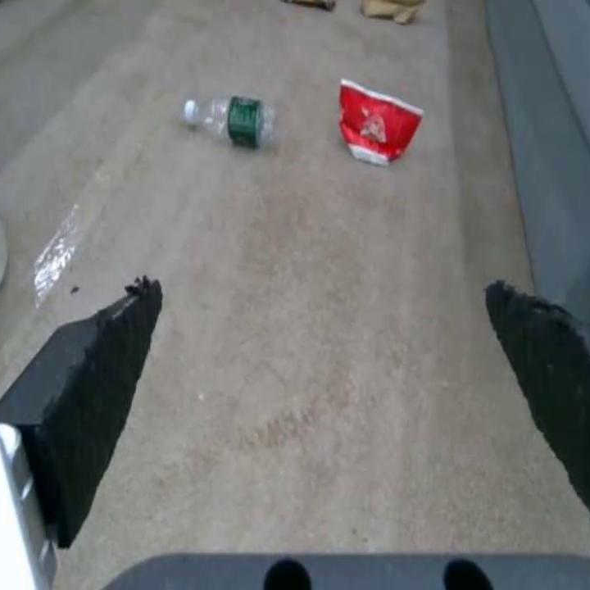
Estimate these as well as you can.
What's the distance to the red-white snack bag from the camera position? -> 0.755 m
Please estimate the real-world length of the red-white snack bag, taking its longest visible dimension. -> 0.137 m
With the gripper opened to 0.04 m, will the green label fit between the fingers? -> Nope
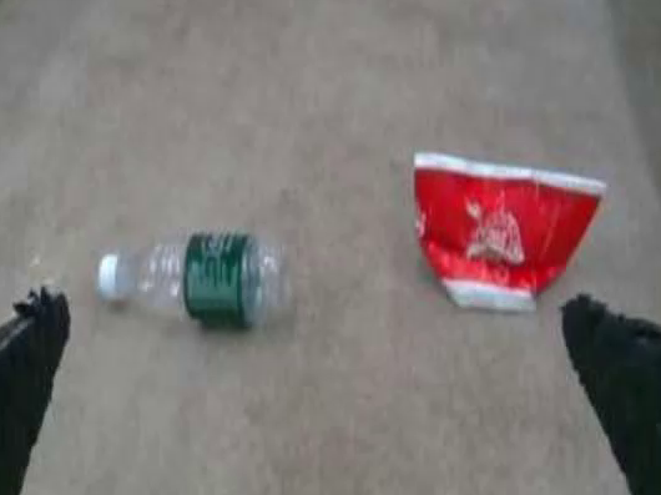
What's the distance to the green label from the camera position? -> 0.524 m
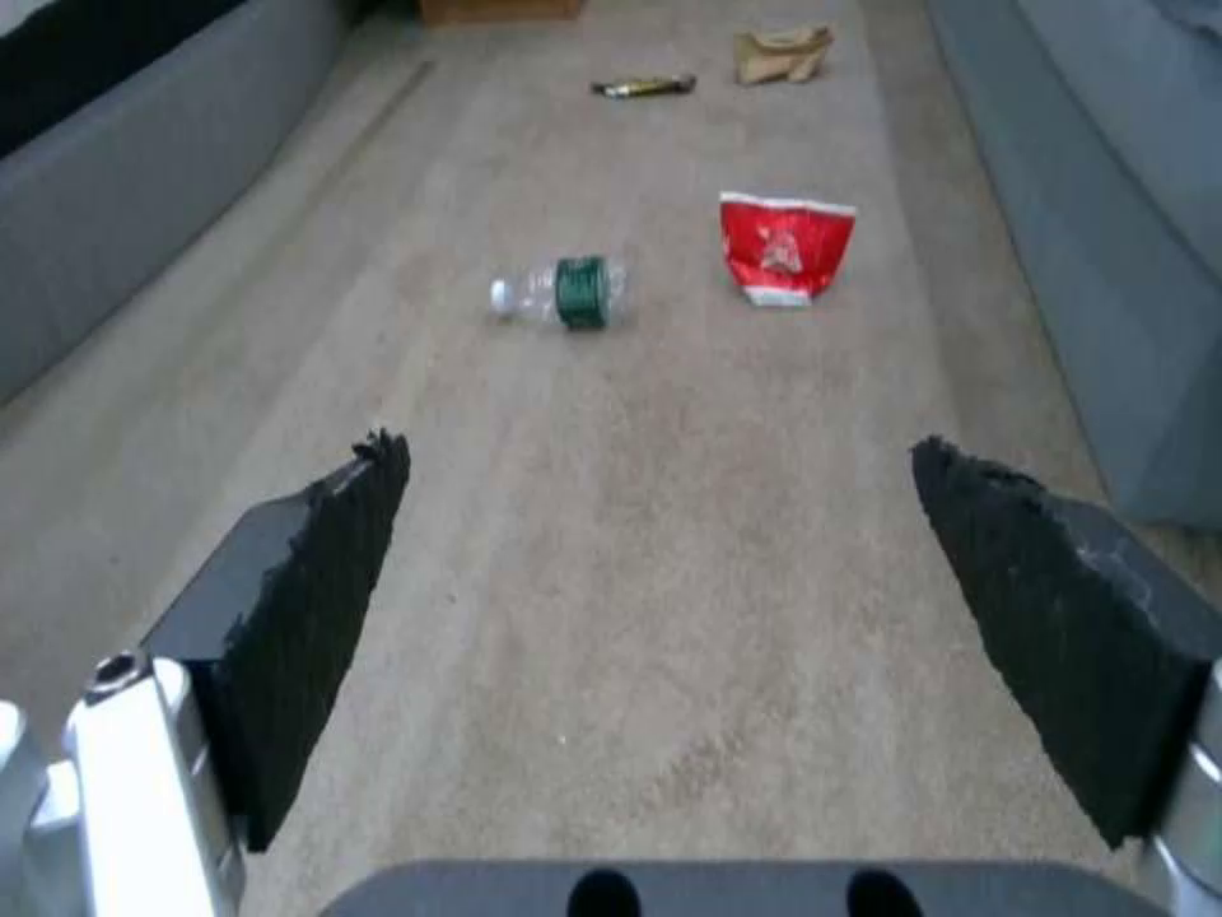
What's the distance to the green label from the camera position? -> 0.738 m
